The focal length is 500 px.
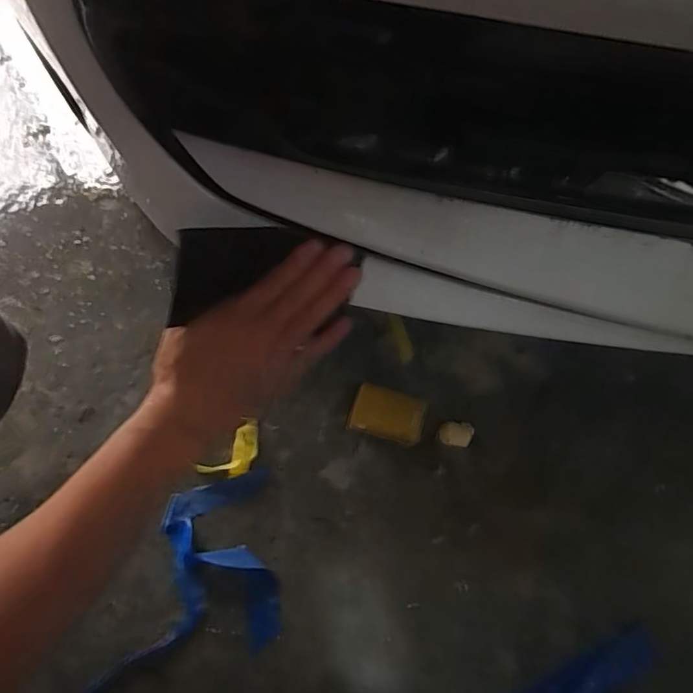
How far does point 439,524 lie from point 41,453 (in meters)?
0.433

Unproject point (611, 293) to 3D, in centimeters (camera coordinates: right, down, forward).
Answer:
(16.8, -3.4, 31.5)

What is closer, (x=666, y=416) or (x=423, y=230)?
(x=423, y=230)

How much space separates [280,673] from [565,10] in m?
0.504

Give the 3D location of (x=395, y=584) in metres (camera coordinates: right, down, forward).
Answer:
(0.046, 0.224, 0.470)

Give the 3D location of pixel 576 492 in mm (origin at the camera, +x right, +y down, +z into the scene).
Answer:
(232, 147, 503)

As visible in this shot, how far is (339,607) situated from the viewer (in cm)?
46.3

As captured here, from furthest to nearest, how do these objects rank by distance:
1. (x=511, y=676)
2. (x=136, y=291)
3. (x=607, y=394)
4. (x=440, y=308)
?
1. (x=136, y=291)
2. (x=607, y=394)
3. (x=511, y=676)
4. (x=440, y=308)

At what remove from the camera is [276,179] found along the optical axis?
1.097ft

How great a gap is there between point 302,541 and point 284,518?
1.19 inches

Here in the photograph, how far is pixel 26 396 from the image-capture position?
0.582 m

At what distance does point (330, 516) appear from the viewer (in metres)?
0.502

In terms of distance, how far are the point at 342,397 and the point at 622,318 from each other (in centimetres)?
31.5

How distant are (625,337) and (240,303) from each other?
27.2 cm

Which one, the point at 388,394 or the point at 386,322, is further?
the point at 386,322

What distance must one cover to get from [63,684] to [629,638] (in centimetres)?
49.7

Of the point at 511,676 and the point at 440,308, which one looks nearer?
the point at 440,308

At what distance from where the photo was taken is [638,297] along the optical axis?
1.027ft

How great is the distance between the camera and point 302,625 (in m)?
0.459

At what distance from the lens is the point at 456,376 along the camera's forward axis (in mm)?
579

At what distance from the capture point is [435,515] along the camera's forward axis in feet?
1.643

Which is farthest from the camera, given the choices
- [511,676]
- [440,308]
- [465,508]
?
[465,508]

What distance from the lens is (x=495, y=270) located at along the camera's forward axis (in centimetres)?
32.3
